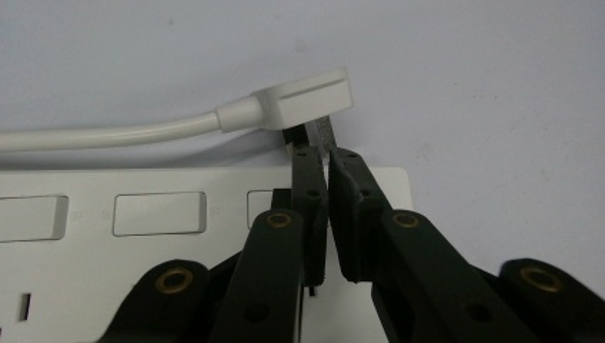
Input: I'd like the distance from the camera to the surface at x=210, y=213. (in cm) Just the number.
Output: 11
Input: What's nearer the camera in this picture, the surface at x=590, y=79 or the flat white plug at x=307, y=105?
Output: flat white plug at x=307, y=105
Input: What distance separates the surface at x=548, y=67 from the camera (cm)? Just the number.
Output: 18
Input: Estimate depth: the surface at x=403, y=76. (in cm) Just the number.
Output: 16
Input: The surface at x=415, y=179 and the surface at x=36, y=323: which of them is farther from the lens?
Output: surface at x=415, y=179
